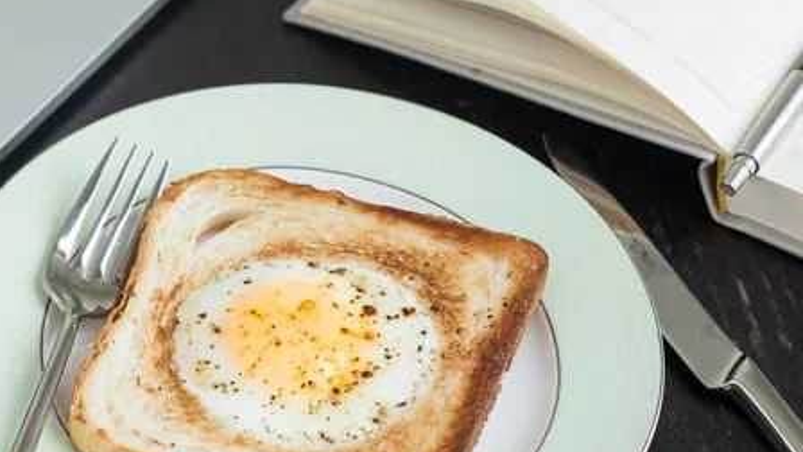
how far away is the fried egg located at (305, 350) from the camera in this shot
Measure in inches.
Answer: approx. 28.9 in
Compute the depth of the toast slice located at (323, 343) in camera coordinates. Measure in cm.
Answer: approx. 73.5 cm
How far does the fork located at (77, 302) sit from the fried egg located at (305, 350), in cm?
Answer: approx. 7.6 cm
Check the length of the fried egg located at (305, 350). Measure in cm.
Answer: approx. 8.0 cm
